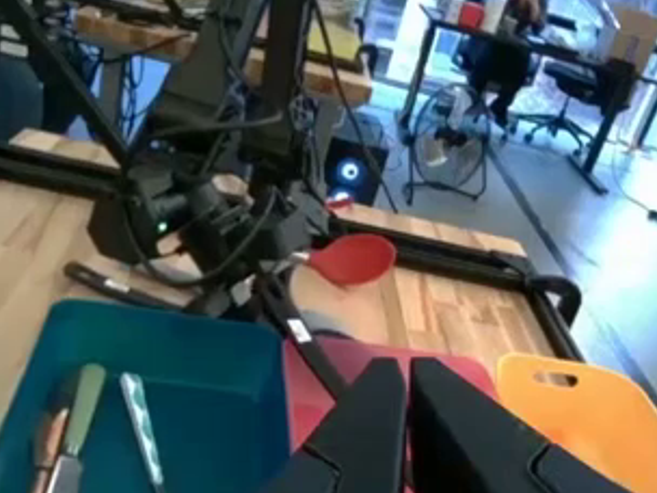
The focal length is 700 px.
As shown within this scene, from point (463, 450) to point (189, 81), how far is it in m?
0.582

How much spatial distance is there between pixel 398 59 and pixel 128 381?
13.351ft

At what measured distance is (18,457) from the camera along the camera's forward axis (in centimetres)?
48.4

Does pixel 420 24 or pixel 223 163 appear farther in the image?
pixel 420 24

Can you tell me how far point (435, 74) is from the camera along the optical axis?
4.410m

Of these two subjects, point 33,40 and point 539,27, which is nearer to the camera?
point 33,40

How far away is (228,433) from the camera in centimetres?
56.4

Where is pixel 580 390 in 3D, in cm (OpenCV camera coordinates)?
(23.2, 13.2, 63.8)

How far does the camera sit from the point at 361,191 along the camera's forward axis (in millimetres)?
2713

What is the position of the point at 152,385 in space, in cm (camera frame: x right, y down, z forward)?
(-14.8, 11.7, 59.4)

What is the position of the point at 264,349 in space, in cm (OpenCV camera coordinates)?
(-5.4, 8.8, 60.6)

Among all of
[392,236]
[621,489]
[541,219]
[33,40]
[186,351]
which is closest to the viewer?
[621,489]

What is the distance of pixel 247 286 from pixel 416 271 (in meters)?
0.343

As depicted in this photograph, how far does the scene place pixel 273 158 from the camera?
853 mm

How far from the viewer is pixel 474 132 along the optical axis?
4020mm

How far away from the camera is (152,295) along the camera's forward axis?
72.0 cm

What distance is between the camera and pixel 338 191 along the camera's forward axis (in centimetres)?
271.1

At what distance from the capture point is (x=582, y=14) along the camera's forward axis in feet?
14.414

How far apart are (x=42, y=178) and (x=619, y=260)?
335.0 cm

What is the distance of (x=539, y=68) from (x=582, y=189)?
0.837m

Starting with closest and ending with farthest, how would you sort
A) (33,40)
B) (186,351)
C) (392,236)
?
(186,351) → (33,40) → (392,236)

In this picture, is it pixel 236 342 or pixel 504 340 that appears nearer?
pixel 236 342

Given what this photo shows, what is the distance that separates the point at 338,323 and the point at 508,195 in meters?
3.594
